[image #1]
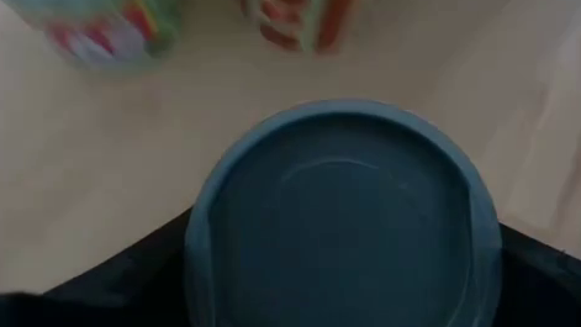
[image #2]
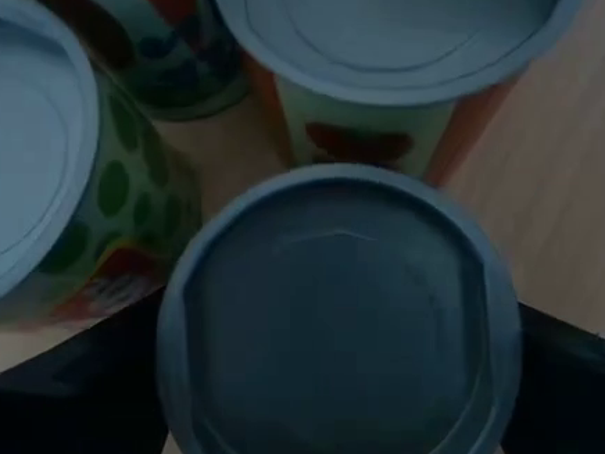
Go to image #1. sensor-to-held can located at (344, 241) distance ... 8 cm.
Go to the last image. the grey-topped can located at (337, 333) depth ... 9 cm.
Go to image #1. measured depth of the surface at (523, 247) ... 8 cm.
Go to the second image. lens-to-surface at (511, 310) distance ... 8 cm.
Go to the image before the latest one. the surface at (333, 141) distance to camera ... 8 cm.
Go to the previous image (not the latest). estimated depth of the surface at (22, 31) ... 32 cm.
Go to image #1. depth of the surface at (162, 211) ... 30 cm.
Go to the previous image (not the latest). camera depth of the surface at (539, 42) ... 36 cm.
